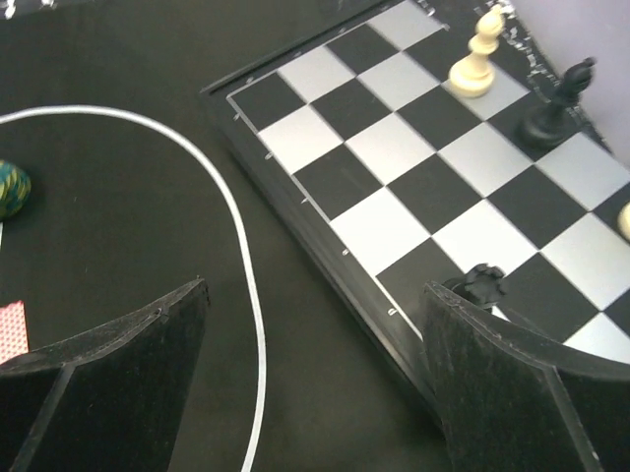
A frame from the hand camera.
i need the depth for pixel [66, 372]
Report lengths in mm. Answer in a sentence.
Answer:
The camera sees pixel [66, 372] at a depth of 66 millimetres.
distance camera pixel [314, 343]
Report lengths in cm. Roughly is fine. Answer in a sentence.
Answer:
Pixel [314, 343] lies at roughly 21 centimetres from the camera.
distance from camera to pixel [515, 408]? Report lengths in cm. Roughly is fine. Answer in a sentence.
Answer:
From the lens, pixel [515, 408] is about 8 centimetres away.
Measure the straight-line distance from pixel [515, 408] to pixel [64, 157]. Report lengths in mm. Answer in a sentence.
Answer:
As the crow flies, pixel [515, 408] to pixel [64, 157] is 303 millimetres.
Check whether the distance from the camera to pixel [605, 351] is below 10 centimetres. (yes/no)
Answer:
no
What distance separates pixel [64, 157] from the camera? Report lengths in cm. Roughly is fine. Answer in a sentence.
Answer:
The range from the camera to pixel [64, 157] is 27 centimetres.
